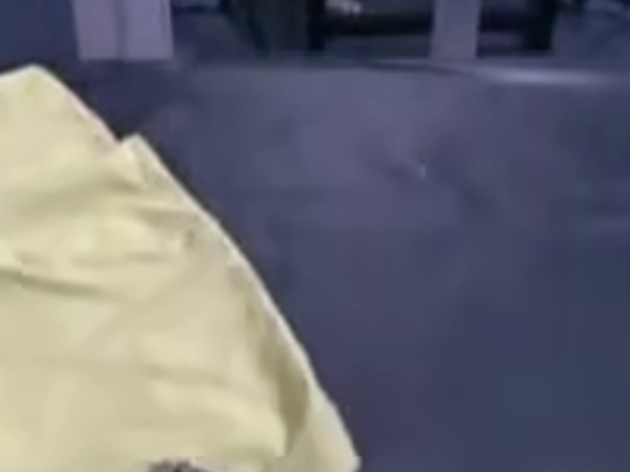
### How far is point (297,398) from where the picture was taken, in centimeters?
Roughly 33.7 cm.

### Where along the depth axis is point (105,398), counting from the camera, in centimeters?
I'd say 33.8 cm.

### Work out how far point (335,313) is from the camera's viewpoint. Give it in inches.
It's 15.2 in away.

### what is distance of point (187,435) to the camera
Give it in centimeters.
I'd say 32.5 cm.

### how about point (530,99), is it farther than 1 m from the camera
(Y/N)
N.

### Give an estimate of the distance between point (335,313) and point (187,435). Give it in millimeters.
Just about 84 mm.

